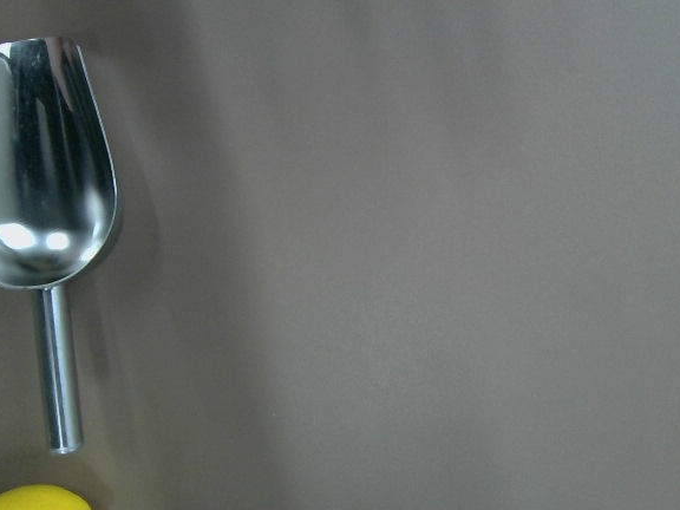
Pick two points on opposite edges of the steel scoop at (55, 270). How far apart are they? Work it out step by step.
Physical size ≈ 23.9 cm
Edge pixels: (55, 38), (55, 452)
Size in the image = 452 - 38 = 414 px
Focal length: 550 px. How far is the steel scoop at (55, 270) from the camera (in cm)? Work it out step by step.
Depth = focal length · physical size / size in the image = 550 · 23.9 / 414 = 31.8 cm
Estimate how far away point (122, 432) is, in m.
0.364
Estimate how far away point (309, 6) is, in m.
0.328
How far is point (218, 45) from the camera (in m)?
0.331
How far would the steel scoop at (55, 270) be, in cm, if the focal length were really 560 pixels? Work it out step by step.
Depth = focal length · physical size / size in the image = 560 · 23.9 / 414 = 32.3 cm
